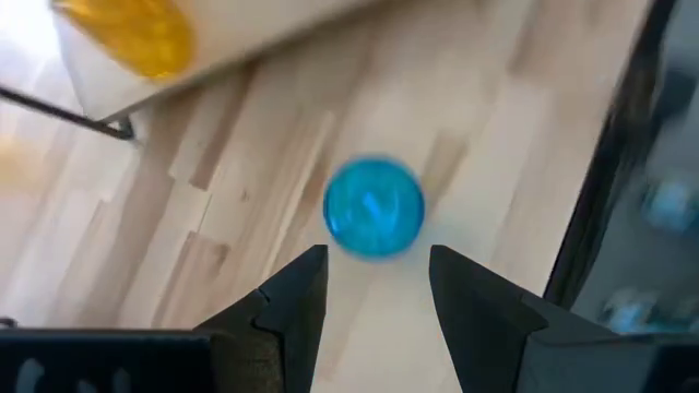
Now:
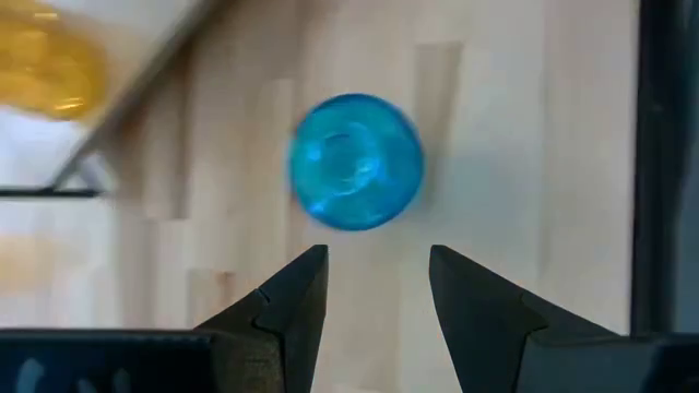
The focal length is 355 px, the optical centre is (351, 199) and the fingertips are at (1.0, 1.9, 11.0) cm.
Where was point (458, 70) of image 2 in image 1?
[462, 160]
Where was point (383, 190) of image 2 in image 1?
[390, 233]
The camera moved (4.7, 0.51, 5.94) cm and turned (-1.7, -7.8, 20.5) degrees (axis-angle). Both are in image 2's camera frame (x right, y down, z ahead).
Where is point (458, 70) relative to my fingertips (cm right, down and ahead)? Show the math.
Same point in image 1: (462, 160)
Lens distortion: small
With the camera's turn undone = (462, 160) rotated by (1.7, 7.8, -20.5) degrees = (493, 100)
Parallax in x = 493 - 458 = 35 px
Pixels from centre = 493 - 351 = 142 px
Depth = (focal length × move right - pixels from centre × move ahead) / parallax = (355 × 4.7 - 142 × 5.94) / 35 = (1668.5 - 843.48) / 35 = 825.02 / 35 = 23.6 cm
Right of the camera = (x - centre x) × depth / focal length = (458 - 351) × 23.6 / 355 = 7.1 cm
Down from the camera = (y - centre y) × depth / focal length = (70 - 199) × 23.6 / 355 = -8.6 cm
From the fingertips = (right, down, depth) - fingertips = (7.1, -8.6, 23.6) - (1.0, 1.9, 11.0) = (6.1, -10.5, 12.6) cm
Would the fingertips close on that exact spot? no
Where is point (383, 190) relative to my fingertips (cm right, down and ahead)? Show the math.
Same point in image 1: (390, 233)
Lens distortion: small
With the camera's turn undone = (390, 233) rotated by (1.7, 7.8, -20.5) degrees = (447, 198)
Parallax in x = 447 - 383 = 64 px
Pixels from centre = 447 - 351 = 96 px
Depth = (focal length × move right - pixels from centre × move ahead) / parallax = (355 × 4.7 - 96 × 5.94) / 64 = (1668.5 - 570.24) / 64 = 1098.26 / 64 = 17.2 cm
Right of the camera = (x - centre x) × depth / focal length = (383 - 351) × 17.2 / 355 = 1.6 cm
Down from the camera = (y - centre y) × depth / focal length = (190 - 199) × 17.2 / 355 = -0.4 cm
From the fingertips = (right, down, depth) - fingertips = (1.6, -0.4, 17.2) - (1.0, 1.9, 11.0) = (0.6, -2.3, 6.2) cm
Would the fingertips close on that exact spot? no
